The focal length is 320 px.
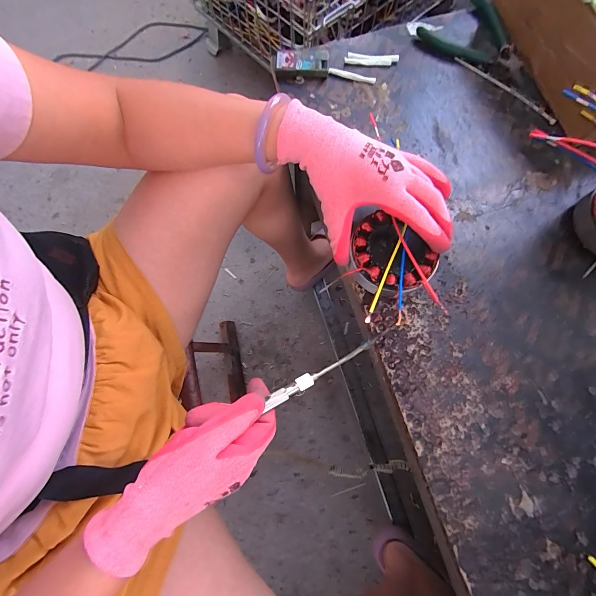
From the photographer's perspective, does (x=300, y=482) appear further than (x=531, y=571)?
Yes

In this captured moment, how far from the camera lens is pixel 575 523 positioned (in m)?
0.281

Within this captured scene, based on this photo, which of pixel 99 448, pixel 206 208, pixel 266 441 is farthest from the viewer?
pixel 206 208

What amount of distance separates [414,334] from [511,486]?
156mm

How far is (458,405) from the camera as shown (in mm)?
308

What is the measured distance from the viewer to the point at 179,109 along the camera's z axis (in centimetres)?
29.0

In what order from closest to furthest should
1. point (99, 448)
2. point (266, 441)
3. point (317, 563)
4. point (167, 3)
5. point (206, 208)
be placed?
point (266, 441), point (99, 448), point (206, 208), point (317, 563), point (167, 3)

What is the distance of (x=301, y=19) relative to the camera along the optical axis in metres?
0.815

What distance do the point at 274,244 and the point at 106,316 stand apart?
300 millimetres

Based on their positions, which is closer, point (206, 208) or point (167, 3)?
point (206, 208)

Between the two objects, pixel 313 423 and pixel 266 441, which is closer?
pixel 266 441

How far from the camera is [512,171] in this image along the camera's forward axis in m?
0.376

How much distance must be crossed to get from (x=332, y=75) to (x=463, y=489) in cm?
49.1

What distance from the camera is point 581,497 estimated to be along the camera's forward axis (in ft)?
0.943

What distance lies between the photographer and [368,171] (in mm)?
272

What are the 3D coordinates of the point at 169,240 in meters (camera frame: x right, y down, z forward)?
(-0.154, -0.069, 0.374)

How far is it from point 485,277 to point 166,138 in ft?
1.159

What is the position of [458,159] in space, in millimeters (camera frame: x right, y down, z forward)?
(191, -165, 381)

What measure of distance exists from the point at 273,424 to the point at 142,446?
174 millimetres

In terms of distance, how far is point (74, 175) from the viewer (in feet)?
3.383

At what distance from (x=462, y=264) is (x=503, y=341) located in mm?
89

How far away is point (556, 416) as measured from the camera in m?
0.305

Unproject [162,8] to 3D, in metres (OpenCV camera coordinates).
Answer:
(-0.544, -1.160, 1.264)
